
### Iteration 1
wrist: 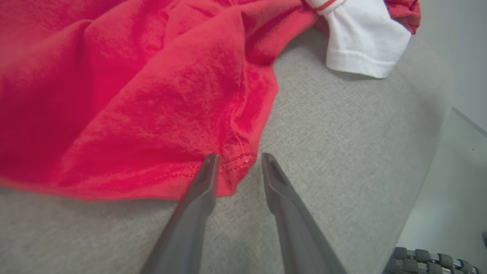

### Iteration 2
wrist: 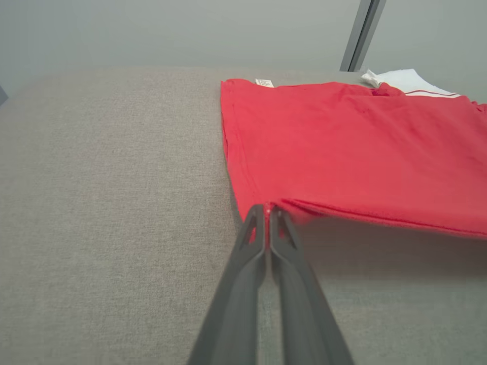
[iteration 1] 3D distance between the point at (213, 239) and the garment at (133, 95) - 7.3 cm
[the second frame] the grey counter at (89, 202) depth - 24.0 cm
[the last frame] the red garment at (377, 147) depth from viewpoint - 27.6 cm
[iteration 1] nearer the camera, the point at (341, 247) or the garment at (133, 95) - the garment at (133, 95)
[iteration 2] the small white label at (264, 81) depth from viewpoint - 38.5 cm
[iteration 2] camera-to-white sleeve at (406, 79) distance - 40.4 cm
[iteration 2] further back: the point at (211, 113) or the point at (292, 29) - the point at (292, 29)
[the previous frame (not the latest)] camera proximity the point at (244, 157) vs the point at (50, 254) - the point at (50, 254)
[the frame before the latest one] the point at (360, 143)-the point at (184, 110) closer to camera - the point at (184, 110)
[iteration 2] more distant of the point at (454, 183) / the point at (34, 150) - the point at (34, 150)
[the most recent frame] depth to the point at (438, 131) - 29.8 cm
